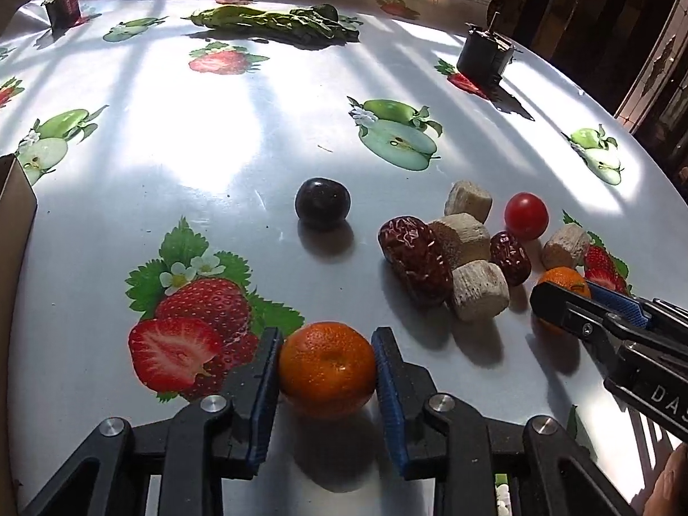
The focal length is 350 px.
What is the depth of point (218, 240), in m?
0.160
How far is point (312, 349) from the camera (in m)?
0.100
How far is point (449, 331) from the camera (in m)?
0.152
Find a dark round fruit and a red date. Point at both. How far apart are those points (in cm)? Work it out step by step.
Dark round fruit: at (321, 201), depth ≈ 16.2 cm
Red date: at (508, 252), depth ≈ 16.6 cm
Difference across the image ≈ 10.2 cm
Depth difference = 16.6 − 16.2 = 0.4 cm
Distance = √(difference across the image² + depth difference²) = √(10.2² + 0.4²) = 10.2 cm
